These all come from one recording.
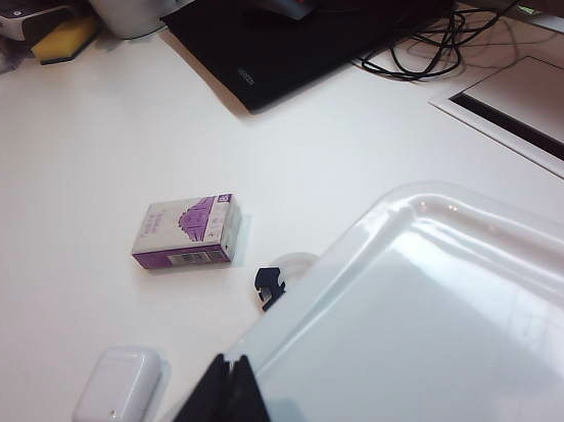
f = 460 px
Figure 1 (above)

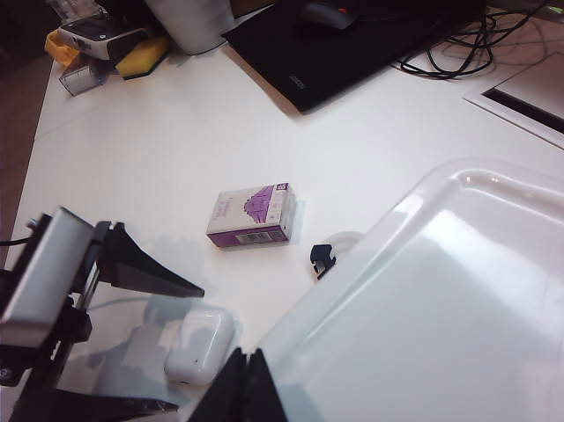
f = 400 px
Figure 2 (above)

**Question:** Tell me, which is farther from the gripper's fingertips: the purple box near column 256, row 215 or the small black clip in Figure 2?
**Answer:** The purple box

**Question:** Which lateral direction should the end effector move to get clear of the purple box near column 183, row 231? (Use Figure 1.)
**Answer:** Right

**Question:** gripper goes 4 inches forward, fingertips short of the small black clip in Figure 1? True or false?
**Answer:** True

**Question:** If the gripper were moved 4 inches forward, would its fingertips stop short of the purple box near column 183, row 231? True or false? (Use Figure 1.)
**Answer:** True

